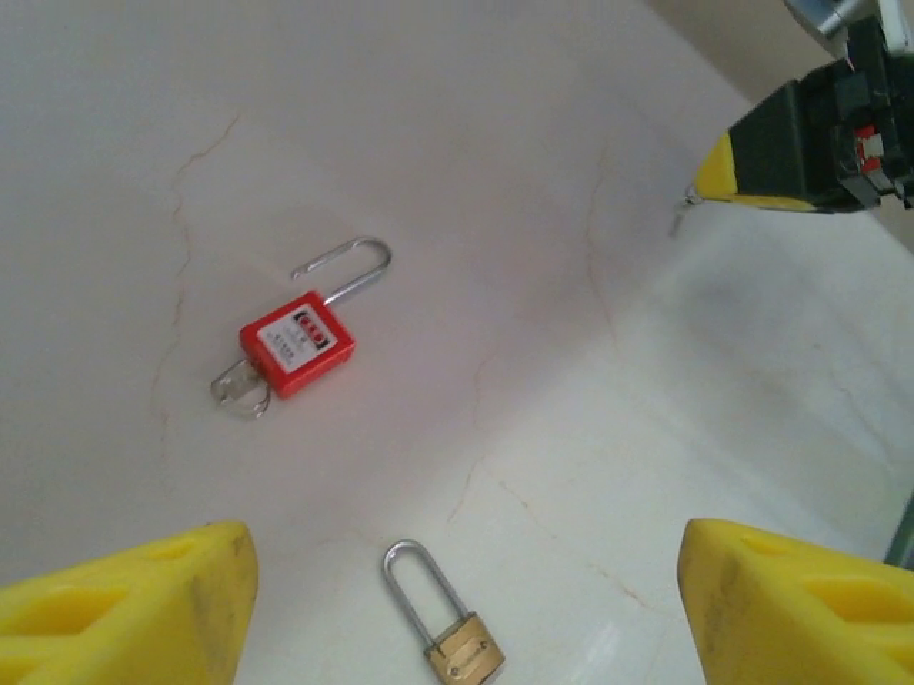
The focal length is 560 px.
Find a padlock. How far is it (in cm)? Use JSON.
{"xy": [464, 657], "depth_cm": 25.8}
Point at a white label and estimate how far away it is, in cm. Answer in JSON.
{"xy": [296, 338], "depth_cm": 28.3}
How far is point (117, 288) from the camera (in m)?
0.288
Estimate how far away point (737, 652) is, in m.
0.076
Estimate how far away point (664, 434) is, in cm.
34.9
